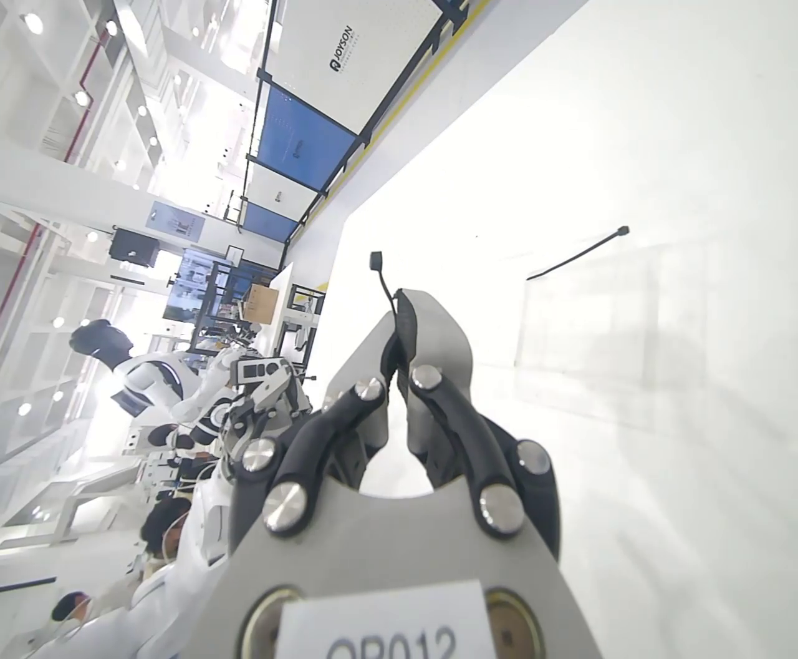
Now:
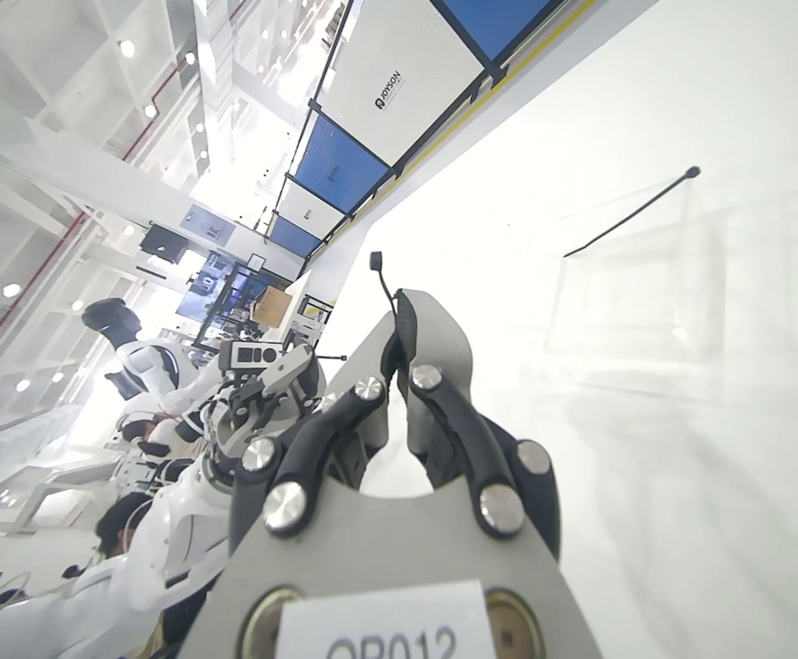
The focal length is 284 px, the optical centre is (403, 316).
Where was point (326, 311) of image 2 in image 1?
[316, 297]
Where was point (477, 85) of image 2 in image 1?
[437, 33]
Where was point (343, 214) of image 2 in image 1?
[315, 192]
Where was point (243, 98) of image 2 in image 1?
[183, 69]
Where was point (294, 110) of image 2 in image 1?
[243, 76]
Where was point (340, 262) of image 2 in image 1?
[321, 242]
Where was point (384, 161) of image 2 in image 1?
[349, 129]
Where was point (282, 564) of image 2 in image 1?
on the gripper
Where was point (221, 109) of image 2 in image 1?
[161, 86]
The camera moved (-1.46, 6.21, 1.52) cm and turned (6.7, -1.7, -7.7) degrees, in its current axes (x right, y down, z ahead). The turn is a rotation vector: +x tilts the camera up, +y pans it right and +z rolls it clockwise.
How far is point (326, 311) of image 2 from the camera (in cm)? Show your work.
Match in image 1: (316, 297)
Lens distortion: small
Without the rotation = (316, 297) rotated by (-6.7, 1.7, 7.7) degrees = (326, 319)
Shift in y = 319 - 311 = 8 px, too small to triangulate
Depth by eye: about 253.6 cm
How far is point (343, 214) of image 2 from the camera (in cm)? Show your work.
Match in image 1: (315, 192)
Lens distortion: small
Without the rotation = (315, 192) rotated by (-6.7, 1.7, 7.7) degrees = (342, 221)
Shift in y = 221 - 214 = 7 px, too small to triangulate
Depth by eye: about 393.0 cm
